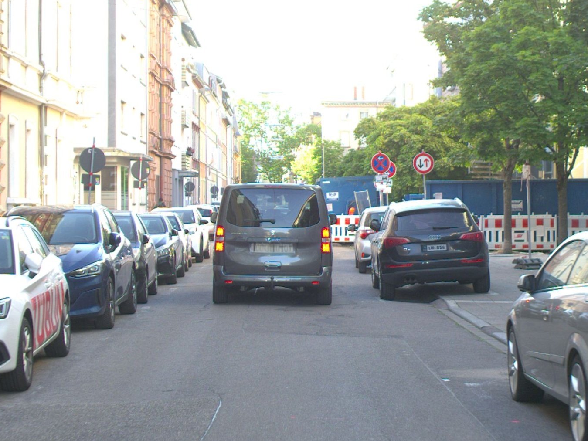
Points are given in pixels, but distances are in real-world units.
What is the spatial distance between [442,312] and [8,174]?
1456cm

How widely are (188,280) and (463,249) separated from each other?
269 inches

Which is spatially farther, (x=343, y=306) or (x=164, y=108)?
(x=164, y=108)

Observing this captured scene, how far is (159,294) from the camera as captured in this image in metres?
23.9

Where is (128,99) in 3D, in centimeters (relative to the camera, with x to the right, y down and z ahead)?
(-660, -480, 5979)

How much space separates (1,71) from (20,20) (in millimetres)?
3909

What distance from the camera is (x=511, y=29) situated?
109 ft

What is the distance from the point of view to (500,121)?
34.2m

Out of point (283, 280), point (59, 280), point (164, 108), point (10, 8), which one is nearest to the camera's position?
point (59, 280)

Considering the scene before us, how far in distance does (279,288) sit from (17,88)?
14.7 m

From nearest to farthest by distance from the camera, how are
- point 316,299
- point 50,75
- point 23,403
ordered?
point 23,403 → point 316,299 → point 50,75

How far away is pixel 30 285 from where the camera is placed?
1275 centimetres

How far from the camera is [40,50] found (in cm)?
3931

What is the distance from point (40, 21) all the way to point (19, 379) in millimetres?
28275

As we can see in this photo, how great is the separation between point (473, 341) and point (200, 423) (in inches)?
309

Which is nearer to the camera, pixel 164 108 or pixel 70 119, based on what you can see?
pixel 70 119

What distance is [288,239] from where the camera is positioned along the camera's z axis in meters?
22.1

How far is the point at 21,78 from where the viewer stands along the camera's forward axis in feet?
117

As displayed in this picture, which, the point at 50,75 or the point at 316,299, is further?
the point at 50,75

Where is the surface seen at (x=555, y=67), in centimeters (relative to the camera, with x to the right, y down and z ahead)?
(543, -317, 3106)

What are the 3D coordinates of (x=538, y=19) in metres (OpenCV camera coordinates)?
(5.27, -4.30, 32.13)

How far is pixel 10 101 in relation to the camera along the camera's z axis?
34.6 m

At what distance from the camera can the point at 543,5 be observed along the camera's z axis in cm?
3284
